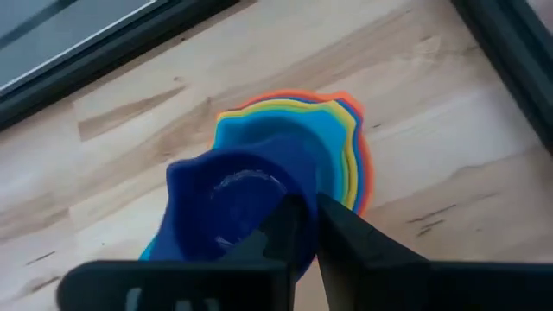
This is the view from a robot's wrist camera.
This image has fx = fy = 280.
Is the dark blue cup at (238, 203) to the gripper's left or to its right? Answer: From what I can see, left.
